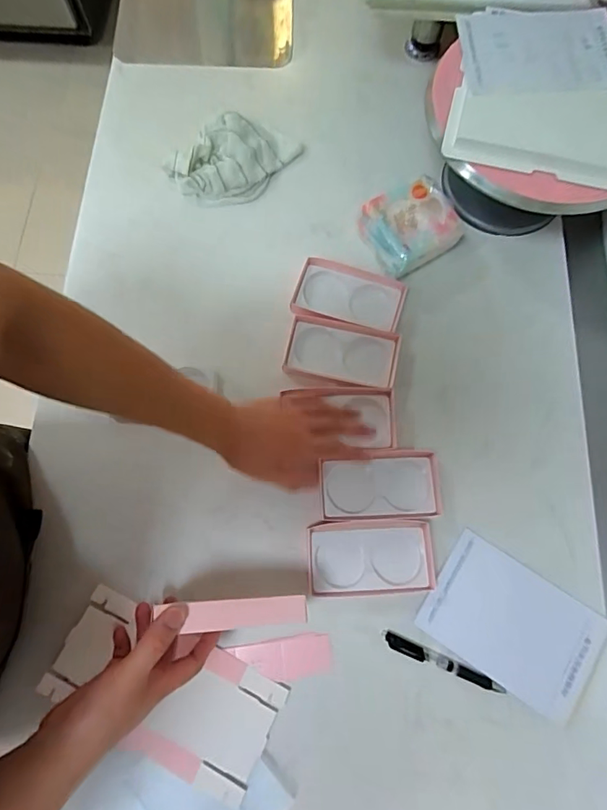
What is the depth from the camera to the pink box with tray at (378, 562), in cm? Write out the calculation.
Opposite edges: (308, 560), (433, 555)
Physical size parallel to the image plane ≈ 14.7 cm
Size in the image = √((433 − 308)² + (560 − 555)²) = 125 px
Focal length ≈ 470 px
Distance from the camera = focal length × physical size / size in the image = 470 × 14.7 / 125 = 55.3 cm
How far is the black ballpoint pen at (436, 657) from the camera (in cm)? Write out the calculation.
Opposite edges: (384, 637), (505, 692)
Physical size parallel to the image plane ≈ 15.2 cm
Size in the image = √((505 − 384)² + (692 − 637)²) = 133 px
Distance from the camera = focal length × physical size / size in the image = 470 × 15.2 / 133 = 53.7 cm
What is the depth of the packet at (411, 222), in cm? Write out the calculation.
Opposite edges: (369, 248), (447, 199)
Physical size parallel to the image plane ≈ 12.8 cm
Size in the image = √((447 − 369)² + (248 − 199)²) = 92 px
Distance from the camera = focal length × physical size / size in the image = 470 × 12.8 / 92 = 65.4 cm
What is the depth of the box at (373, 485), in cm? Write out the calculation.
Opposite edges: (320, 488), (438, 485)
Physical size parallel to the image plane ≈ 14.4 cm
Size in the image = √((438 − 320)² + (488 − 485)²) = 118 px
Distance from the camera = focal length × physical size / size in the image = 470 × 14.4 / 118 = 57.4 cm
